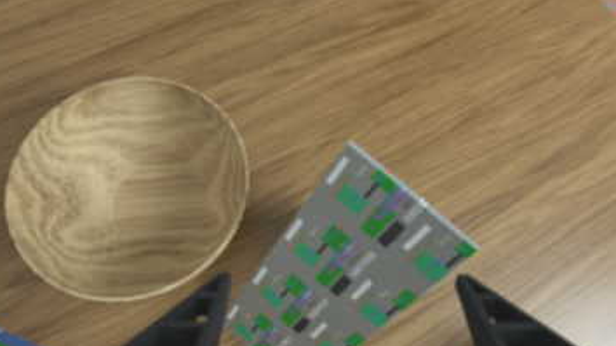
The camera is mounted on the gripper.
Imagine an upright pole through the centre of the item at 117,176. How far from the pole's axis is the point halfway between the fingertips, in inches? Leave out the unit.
5.7
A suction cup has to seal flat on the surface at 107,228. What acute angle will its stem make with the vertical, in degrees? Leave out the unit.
44
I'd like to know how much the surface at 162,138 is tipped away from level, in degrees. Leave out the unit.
50
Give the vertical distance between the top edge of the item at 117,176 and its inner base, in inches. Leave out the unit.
2.8
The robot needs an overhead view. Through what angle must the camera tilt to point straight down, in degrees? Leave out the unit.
18
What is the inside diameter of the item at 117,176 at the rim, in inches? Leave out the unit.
6.1
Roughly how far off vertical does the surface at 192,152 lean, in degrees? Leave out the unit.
42
